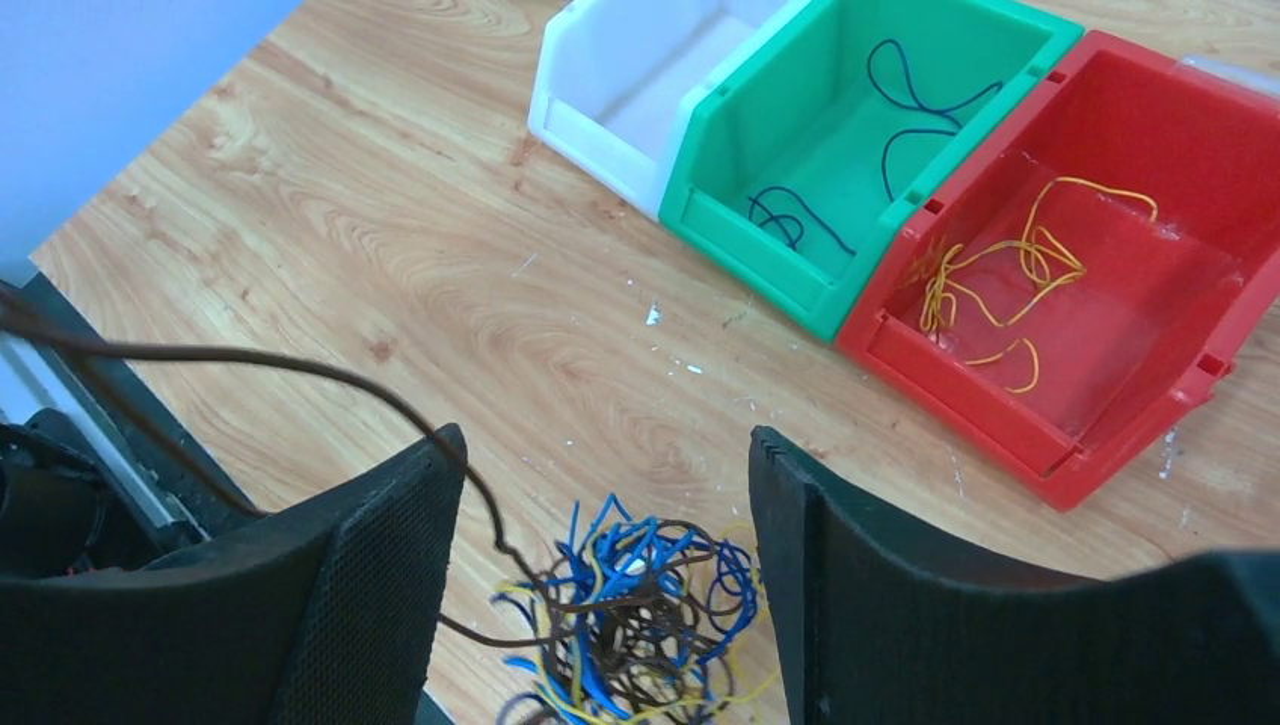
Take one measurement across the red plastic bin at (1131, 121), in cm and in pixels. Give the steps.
Actual size ≈ 18.2 cm
Edge pixels: (966, 436), (1226, 83)
Size in pixels = √((1226 - 966)² + (436 - 83)²) = 438 px
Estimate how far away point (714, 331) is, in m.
0.363
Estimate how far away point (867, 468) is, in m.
0.314
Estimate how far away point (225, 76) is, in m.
0.572
